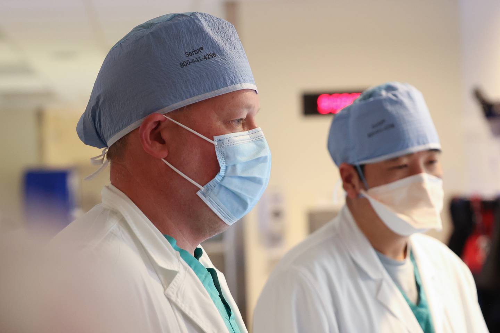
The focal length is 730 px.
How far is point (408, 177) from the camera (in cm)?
133.9
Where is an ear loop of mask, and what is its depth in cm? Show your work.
Pixel: (175, 168)
Opposite edges: (184, 125), (189, 182)
Span in pixels = sqrt((189 - 184)^2 + (182 - 125)^2) = 57 px
True span: about 7.3 cm
Depth = focal length * true span / span in pixels = 730 * 7.3 / 57 = 93.5 cm
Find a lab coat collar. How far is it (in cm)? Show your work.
Pixel: (145, 234)
Opposite edges: (108, 185), (176, 274)
Span in pixels = sqrt((176 - 108)^2 + (274 - 185)^2) = 112 px
True span: about 13.9 cm
Depth = focal length * true span / span in pixels = 730 * 13.9 / 112 = 90.6 cm
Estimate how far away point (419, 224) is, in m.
1.312
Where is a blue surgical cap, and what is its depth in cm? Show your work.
Pixel: (163, 74)
Opposite edges: (76, 126), (237, 33)
Span in pixels = sqrt((237 - 76)^2 + (126 - 33)^2) = 186 px
True span: about 24.3 cm
Depth = focal length * true span / span in pixels = 730 * 24.3 / 186 = 95.4 cm
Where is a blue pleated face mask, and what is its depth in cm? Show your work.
Pixel: (234, 172)
Opposite edges: (224, 221), (243, 131)
Span in pixels = sqrt((243 - 224)^2 + (221 - 131)^2) = 92 px
True span: about 12.3 cm
Depth = focal length * true span / span in pixels = 730 * 12.3 / 92 = 97.6 cm
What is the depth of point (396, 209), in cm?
133.2
